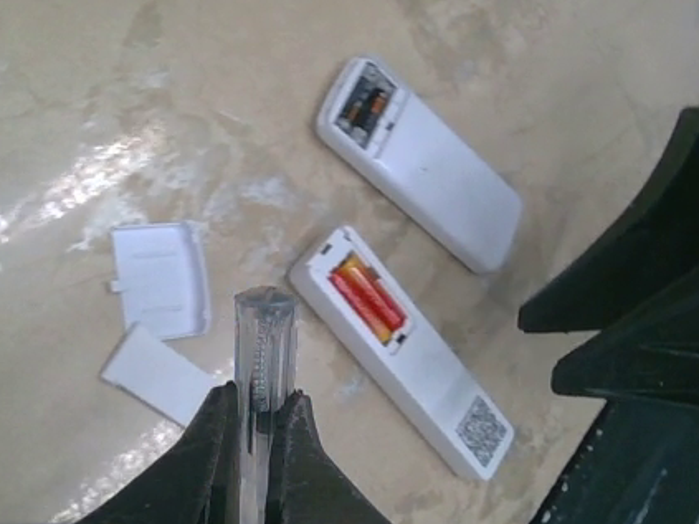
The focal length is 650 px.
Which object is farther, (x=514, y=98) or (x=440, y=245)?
(x=514, y=98)

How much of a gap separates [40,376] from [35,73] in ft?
0.39

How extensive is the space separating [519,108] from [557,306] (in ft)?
0.55

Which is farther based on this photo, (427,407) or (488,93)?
(488,93)

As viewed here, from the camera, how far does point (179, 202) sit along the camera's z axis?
277mm

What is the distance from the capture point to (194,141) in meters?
0.29

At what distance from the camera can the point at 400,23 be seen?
0.38 m

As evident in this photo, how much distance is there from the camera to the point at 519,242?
1.328ft

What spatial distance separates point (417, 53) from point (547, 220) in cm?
13.5

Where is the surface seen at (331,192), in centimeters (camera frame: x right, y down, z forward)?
(-1.0, -3.4, 32.6)

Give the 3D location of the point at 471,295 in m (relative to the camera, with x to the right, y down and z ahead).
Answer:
(0.069, 0.019, 0.373)

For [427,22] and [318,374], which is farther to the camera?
[427,22]

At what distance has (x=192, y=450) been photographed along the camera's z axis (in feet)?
0.33

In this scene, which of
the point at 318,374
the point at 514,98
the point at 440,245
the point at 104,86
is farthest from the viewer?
the point at 514,98

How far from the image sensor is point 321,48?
33.9cm

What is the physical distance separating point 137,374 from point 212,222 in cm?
7.5

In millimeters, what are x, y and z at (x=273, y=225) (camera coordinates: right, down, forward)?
(-36, -17, 304)

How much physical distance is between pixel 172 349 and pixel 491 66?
27.3 cm

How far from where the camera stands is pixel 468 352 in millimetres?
365

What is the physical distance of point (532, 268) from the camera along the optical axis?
0.41 m

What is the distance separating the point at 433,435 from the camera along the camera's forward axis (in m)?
0.32

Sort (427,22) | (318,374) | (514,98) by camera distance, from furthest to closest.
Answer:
(514,98)
(427,22)
(318,374)

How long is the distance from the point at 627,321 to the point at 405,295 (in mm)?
101
